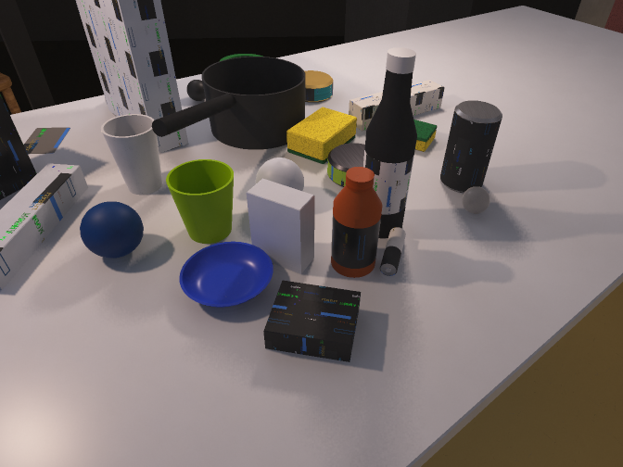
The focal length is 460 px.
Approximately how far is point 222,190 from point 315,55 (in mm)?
706

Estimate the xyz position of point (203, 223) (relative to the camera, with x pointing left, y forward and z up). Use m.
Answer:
(0.129, 0.563, 0.012)

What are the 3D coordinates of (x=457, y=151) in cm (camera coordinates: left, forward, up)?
(-20.9, 64.0, 11.7)

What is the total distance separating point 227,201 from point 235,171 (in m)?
0.17

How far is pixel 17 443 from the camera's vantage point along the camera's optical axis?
40.1 centimetres

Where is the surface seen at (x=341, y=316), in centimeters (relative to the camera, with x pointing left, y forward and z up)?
(-3.1, 46.2, -8.4)

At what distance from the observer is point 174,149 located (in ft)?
2.52

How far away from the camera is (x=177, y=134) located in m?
0.76

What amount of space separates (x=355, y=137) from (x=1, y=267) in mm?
541

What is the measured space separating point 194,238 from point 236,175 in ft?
0.52

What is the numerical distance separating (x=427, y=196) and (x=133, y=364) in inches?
17.47

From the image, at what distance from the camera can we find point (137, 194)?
0.67 m

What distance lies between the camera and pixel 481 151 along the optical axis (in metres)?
0.63

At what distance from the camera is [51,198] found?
604 mm

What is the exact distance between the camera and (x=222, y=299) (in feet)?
1.68

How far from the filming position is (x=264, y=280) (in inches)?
20.63

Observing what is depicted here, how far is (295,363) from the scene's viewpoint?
0.45 metres
